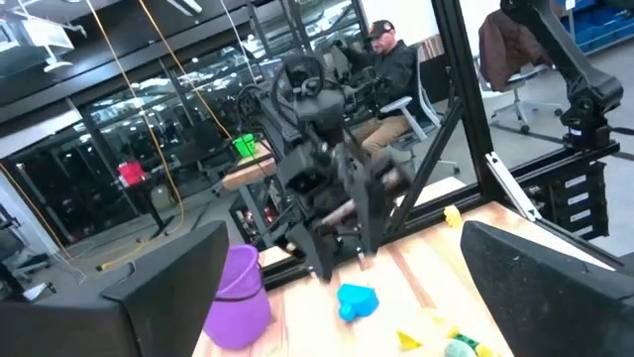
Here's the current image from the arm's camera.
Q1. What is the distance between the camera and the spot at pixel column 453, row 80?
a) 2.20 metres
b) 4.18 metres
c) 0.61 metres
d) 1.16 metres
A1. c

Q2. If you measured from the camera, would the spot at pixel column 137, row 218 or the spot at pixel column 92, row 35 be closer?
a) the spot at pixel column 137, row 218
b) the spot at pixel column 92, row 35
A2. b

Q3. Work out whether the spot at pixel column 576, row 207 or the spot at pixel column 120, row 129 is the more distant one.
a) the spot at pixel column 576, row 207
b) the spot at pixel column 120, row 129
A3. b

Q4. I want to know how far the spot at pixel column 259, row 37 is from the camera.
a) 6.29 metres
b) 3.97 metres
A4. b

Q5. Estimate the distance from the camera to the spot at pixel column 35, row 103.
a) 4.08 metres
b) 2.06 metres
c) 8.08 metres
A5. a

